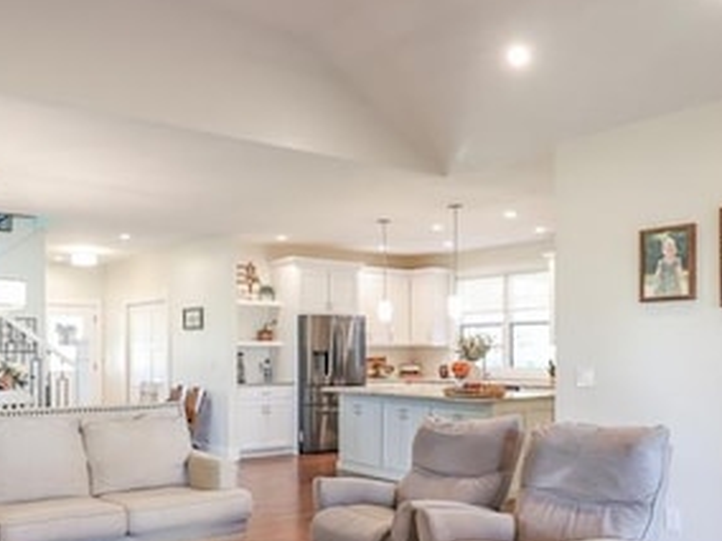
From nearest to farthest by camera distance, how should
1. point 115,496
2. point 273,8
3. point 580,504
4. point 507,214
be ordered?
1. point 580,504
2. point 115,496
3. point 273,8
4. point 507,214

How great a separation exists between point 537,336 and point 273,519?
15.2ft

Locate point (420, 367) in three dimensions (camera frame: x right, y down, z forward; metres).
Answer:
(0.80, 1.36, 10.06)

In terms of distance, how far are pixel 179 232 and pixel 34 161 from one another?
311 centimetres

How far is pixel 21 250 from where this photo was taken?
7.57 m

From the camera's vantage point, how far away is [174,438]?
4.29 metres

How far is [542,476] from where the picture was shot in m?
3.29

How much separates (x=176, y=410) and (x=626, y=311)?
2.83m

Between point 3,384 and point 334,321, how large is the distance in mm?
3954

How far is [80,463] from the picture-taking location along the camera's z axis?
393cm

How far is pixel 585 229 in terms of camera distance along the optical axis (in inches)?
190

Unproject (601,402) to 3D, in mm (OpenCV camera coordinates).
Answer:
(1493, 845, 4607)

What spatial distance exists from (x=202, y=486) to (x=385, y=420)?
278 centimetres

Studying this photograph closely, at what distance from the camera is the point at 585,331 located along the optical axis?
4.74 metres

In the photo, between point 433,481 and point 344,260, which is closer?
point 433,481

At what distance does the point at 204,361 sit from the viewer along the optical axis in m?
8.81

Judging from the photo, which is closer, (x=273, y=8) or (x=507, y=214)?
(x=273, y=8)

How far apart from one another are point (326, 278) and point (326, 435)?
194cm

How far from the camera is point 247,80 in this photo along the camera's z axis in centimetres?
485

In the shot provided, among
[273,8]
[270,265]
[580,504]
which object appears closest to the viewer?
[580,504]

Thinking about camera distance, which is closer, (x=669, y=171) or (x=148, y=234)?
(x=669, y=171)

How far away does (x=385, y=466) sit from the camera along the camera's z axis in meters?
6.67

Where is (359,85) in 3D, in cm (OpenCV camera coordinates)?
(-2, -125, 533)
